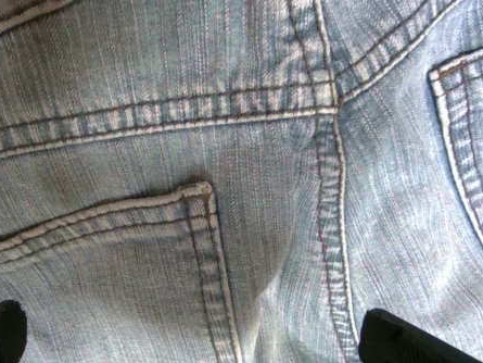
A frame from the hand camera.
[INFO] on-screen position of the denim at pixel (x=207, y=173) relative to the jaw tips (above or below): above
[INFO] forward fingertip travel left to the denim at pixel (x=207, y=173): 0.05 m
